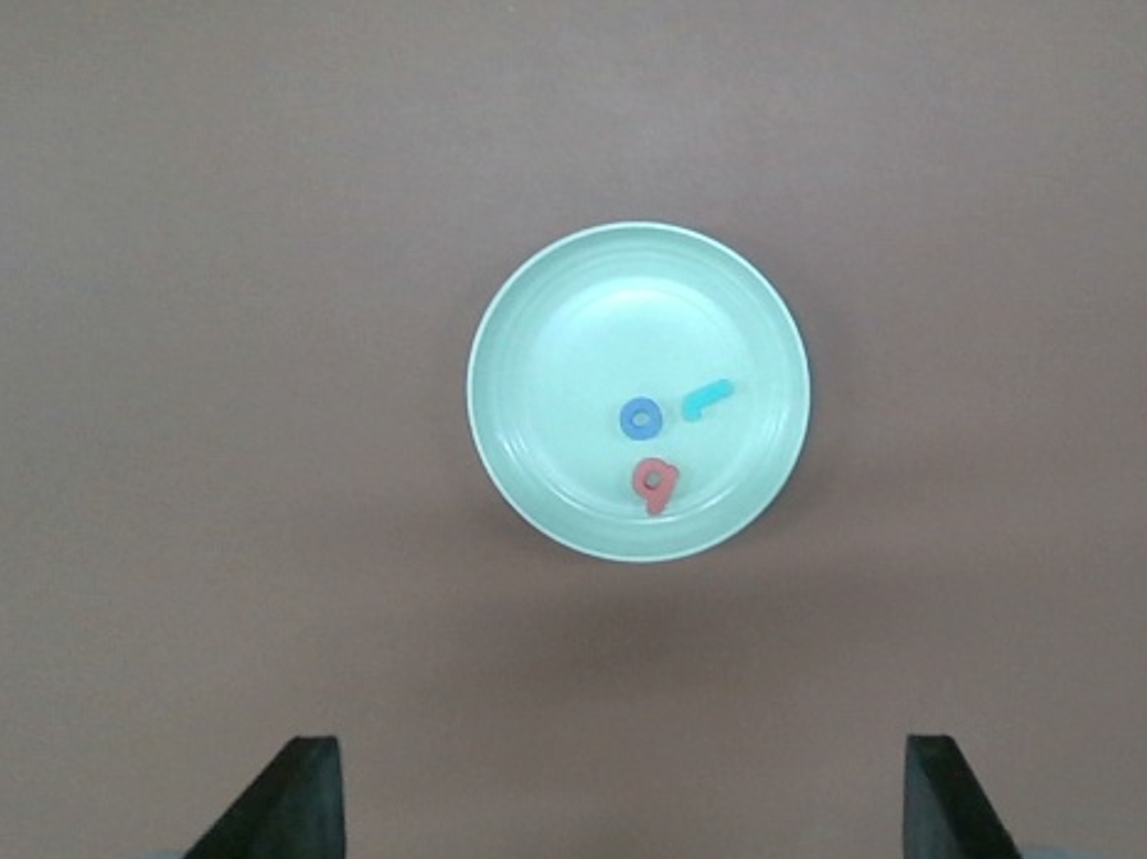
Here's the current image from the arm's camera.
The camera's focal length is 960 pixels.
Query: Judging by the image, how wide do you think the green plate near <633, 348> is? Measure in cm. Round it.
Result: Looks like 20 cm.
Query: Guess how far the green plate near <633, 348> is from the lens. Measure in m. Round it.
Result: 0.57 m or so.
